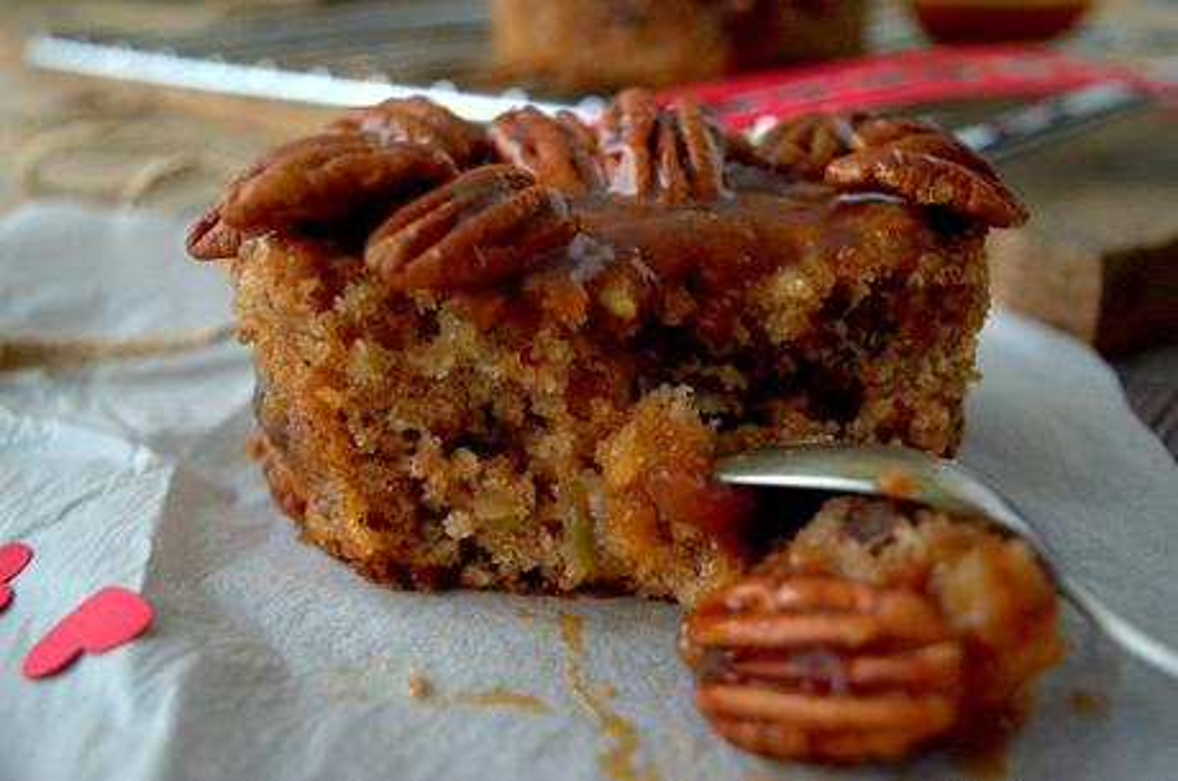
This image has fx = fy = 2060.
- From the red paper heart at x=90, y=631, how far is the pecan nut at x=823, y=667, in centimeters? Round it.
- about 7 cm
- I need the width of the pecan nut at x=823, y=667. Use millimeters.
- about 16 mm
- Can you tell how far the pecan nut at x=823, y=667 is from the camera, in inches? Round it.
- about 7 in
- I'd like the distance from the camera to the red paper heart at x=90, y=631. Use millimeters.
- about 205 mm
